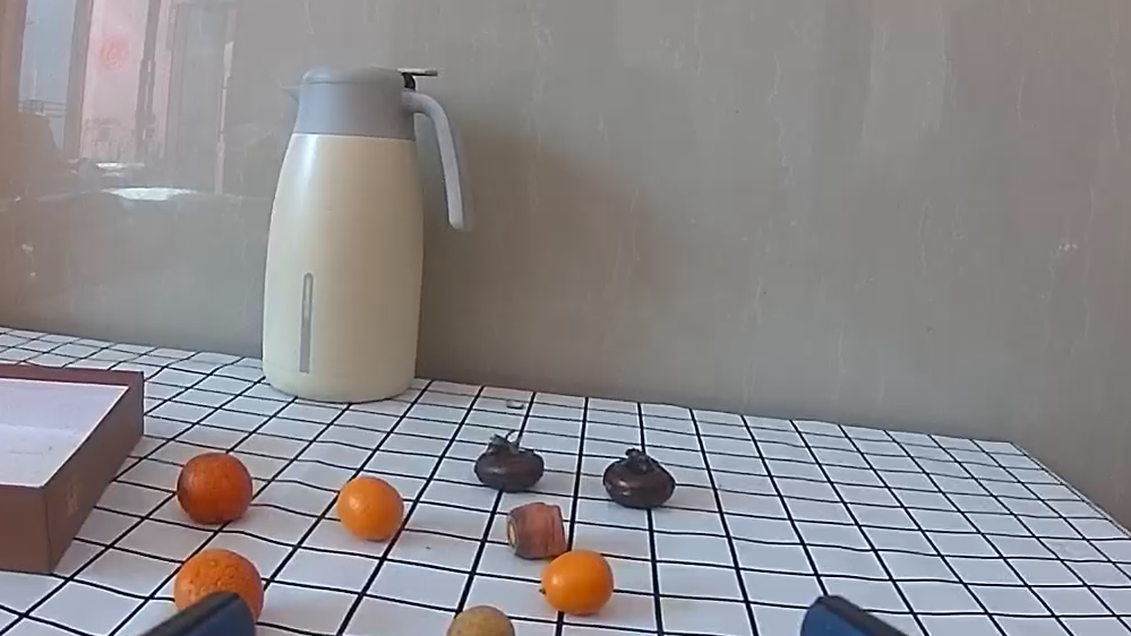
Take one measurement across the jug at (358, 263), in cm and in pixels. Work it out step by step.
Actual span ≈ 27.5 cm
Edges: (331, 402), (397, 69)
Span in pixels = √((397 − 331)² + (402 − 69)²) = 339 px
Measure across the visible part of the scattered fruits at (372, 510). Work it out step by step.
Actual span ≈ 3.8 cm
Edges: (339, 493), (402, 525)
Span in pixels = √((402 − 339)² + (525 − 493)²) = 71 px
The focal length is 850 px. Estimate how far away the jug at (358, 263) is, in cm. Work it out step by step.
Depth = focal length × actual span / span in pixels = 850 × 27.5 / 339 = 69.0 cm
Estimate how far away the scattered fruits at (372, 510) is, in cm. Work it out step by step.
Depth = focal length × actual span / span in pixels = 850 × 3.8 / 71 = 45.5 cm
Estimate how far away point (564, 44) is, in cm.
72.0
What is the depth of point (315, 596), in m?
0.386
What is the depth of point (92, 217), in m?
0.800
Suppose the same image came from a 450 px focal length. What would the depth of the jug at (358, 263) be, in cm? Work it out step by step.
Depth = focal length × actual span / span in pixels = 450 × 27.5 / 339 = 36.5 cm
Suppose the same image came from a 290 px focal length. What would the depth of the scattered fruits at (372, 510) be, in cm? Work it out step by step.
Depth = focal length × actual span / span in pixels = 290 × 3.8 / 71 = 15.5 cm
